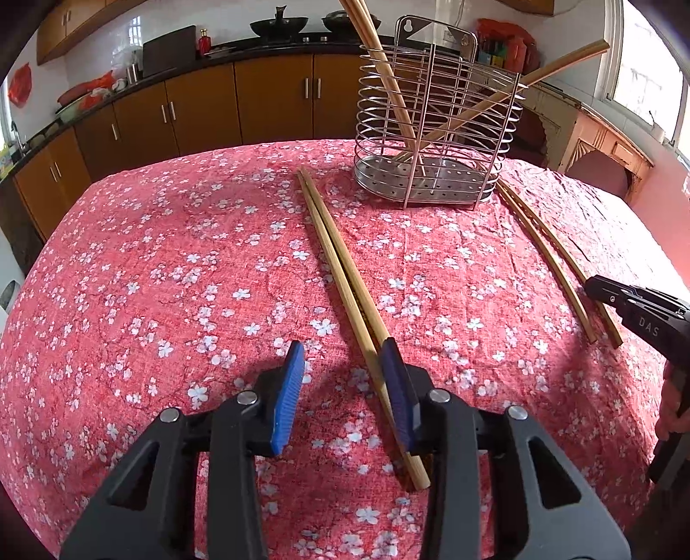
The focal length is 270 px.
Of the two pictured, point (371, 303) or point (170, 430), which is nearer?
point (170, 430)

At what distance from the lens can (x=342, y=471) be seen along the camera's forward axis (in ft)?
0.31

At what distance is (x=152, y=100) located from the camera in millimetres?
858

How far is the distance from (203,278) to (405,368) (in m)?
0.14

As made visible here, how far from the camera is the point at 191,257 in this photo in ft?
0.56

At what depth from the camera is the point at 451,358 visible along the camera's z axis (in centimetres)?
13.4

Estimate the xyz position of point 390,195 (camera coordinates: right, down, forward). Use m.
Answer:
(0.039, -0.072, 0.216)

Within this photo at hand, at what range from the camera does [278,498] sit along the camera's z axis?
3.31 inches

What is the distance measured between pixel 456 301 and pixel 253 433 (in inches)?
5.44

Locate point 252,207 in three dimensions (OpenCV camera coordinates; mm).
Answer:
(-78, -62, 211)

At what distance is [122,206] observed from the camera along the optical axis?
0.706 feet

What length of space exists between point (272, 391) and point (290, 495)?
56mm

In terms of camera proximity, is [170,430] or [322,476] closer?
[170,430]

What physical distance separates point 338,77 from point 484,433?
138.3cm

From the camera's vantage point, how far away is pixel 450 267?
6.93 inches

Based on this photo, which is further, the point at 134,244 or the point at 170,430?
the point at 134,244

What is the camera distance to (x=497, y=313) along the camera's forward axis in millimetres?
153
